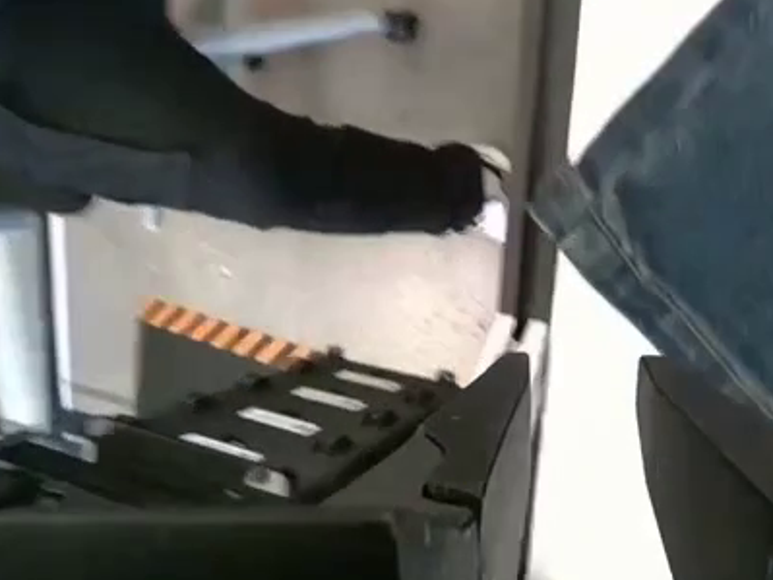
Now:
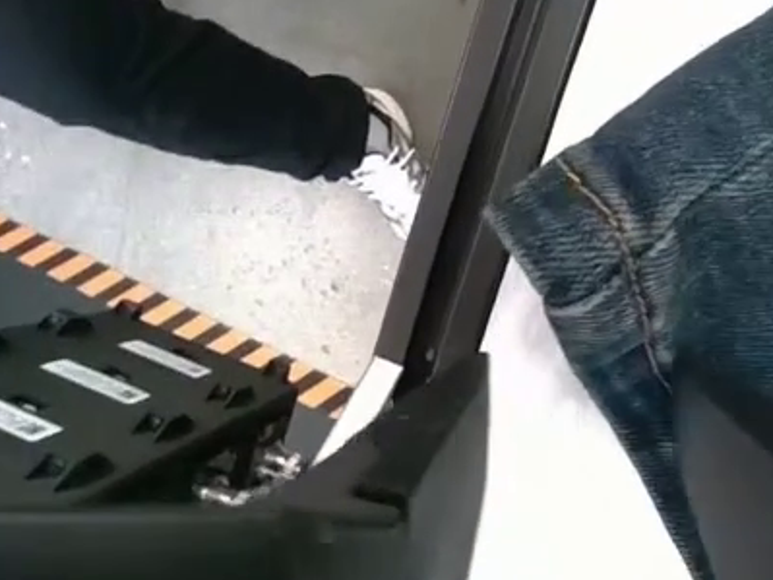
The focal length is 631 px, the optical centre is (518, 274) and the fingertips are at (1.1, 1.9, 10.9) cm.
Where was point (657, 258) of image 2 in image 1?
[609, 207]
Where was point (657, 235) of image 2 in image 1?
[604, 196]
